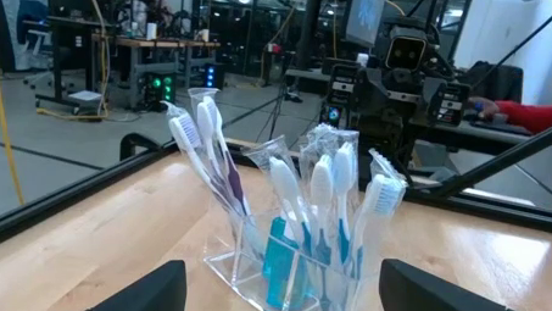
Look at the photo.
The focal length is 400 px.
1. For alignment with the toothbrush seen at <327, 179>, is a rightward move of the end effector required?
yes
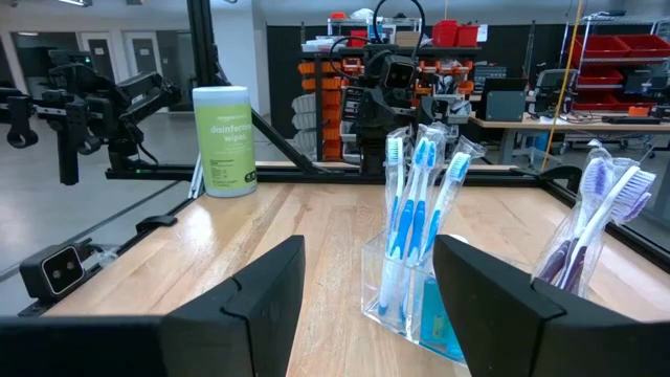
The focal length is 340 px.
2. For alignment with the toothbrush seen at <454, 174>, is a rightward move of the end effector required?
yes
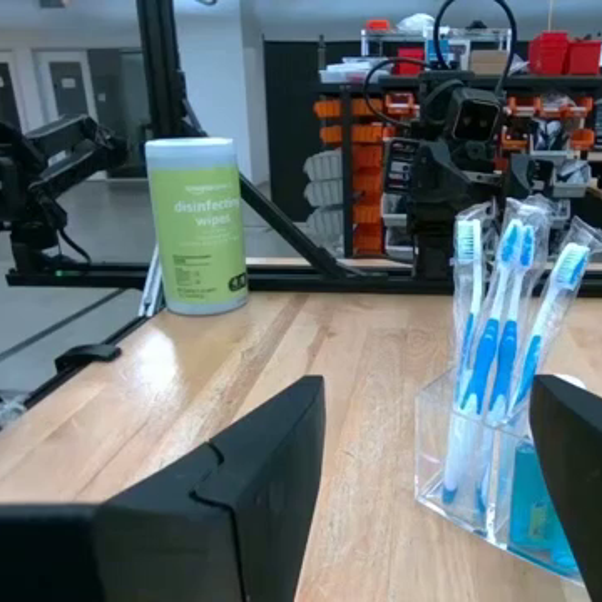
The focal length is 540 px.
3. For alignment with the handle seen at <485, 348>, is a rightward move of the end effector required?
yes
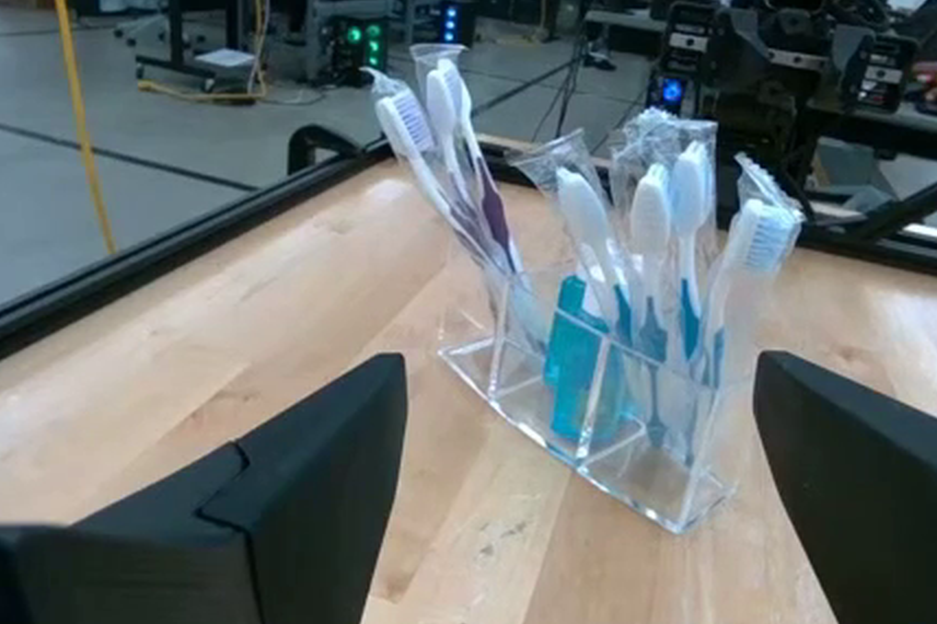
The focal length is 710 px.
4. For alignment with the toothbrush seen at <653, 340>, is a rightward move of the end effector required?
yes
